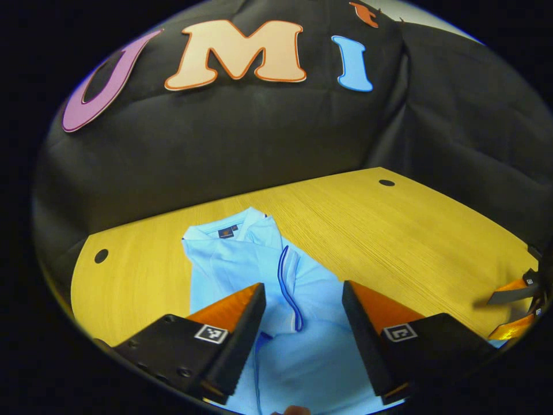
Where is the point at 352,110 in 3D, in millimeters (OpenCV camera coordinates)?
(216, -335, 451)

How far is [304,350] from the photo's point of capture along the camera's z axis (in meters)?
0.129

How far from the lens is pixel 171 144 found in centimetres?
34.5

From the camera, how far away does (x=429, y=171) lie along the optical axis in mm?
593

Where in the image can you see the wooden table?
(396, 241)

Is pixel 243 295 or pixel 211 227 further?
pixel 211 227

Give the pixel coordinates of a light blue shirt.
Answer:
(258, 270)

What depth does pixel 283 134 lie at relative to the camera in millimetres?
430

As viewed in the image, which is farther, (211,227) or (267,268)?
(211,227)

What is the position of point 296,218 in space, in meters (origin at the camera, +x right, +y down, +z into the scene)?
(0.039, 0.025, 0.353)

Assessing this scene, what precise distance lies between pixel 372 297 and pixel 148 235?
0.417 m

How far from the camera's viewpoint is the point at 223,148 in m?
0.396

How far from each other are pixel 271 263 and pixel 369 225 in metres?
0.199

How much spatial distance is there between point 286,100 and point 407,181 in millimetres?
476

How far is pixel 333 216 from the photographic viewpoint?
1.146 feet

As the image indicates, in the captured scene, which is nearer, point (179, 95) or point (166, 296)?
point (166, 296)

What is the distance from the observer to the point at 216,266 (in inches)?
9.91

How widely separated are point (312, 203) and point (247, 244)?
18.7cm

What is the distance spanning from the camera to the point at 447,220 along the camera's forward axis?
0.285m
